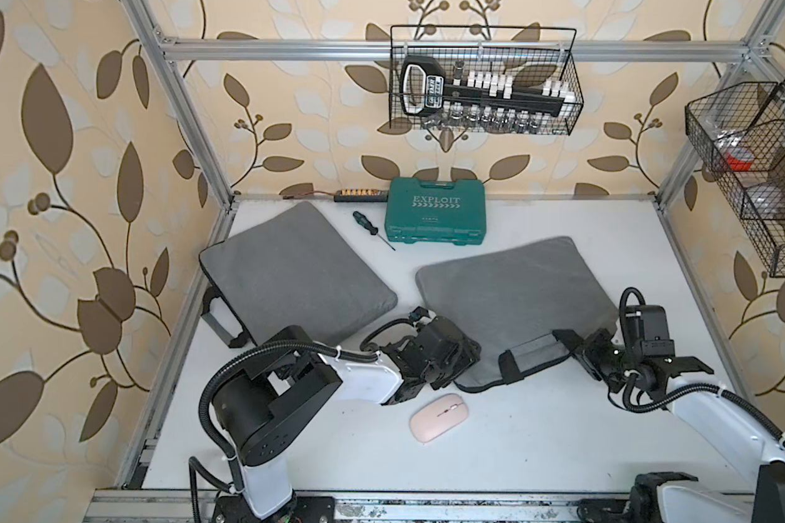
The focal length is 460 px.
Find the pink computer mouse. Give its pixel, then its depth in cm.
(438, 413), 85.2 cm
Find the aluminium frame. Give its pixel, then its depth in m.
(94, 522), 0.768 m
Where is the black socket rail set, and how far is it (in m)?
(422, 84), 0.860 m
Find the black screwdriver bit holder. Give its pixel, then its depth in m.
(342, 194), 1.224 m
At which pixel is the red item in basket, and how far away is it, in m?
(735, 165), 0.836 m
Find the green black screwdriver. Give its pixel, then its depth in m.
(358, 215), 1.176 m
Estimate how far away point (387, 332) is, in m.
0.92
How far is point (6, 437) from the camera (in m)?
0.62
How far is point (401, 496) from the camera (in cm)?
78.2
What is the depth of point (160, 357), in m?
0.99
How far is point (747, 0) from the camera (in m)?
0.88
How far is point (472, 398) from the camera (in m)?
0.89
